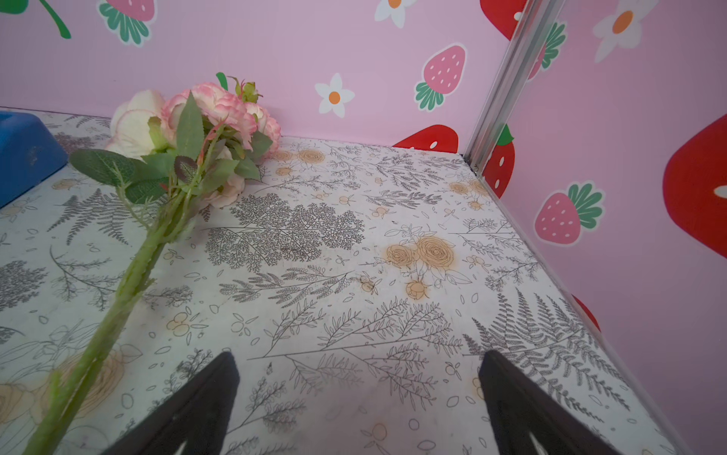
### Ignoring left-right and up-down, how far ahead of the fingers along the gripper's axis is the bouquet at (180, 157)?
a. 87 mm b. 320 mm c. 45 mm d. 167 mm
d

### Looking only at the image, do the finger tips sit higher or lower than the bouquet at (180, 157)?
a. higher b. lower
b

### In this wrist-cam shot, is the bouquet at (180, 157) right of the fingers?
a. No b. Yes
a

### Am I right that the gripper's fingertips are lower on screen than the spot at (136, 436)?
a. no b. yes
a

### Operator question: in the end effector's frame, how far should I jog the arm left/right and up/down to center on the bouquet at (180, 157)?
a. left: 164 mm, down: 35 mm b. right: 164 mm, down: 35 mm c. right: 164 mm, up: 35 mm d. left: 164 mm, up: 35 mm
d

